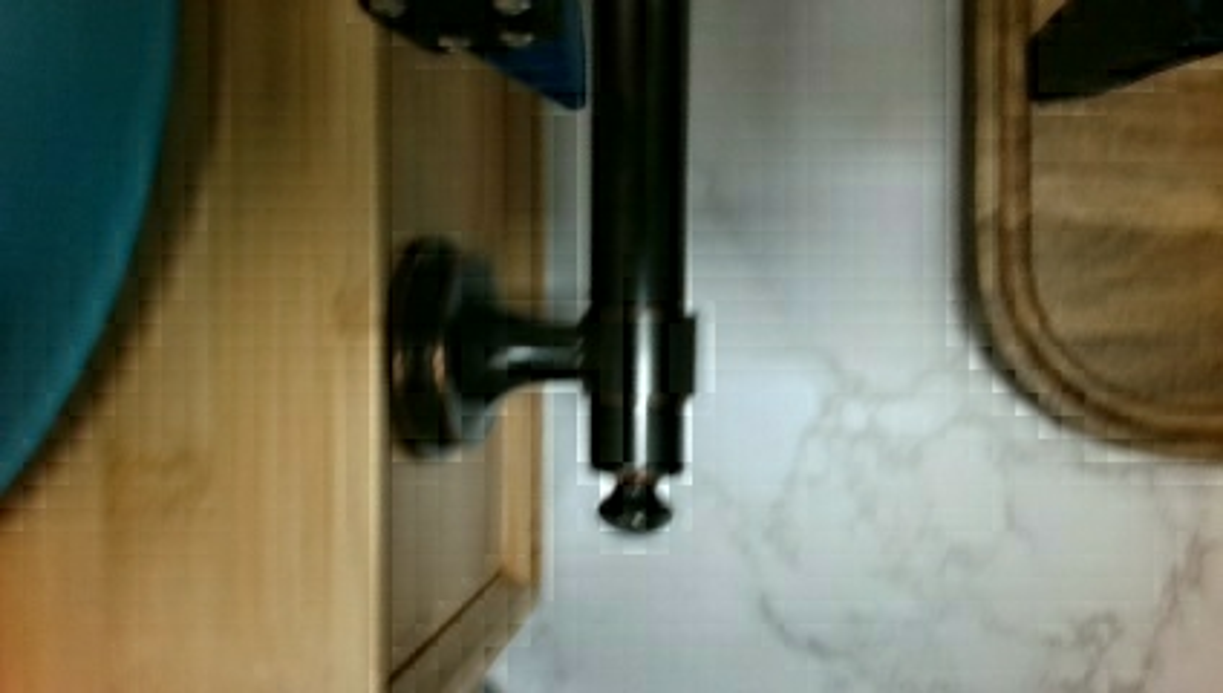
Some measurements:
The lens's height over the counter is 10.9 inches.
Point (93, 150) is 5.9 inches above the counter.
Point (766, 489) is 0.0 inches above the counter.
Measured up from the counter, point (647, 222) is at 3.6 inches.
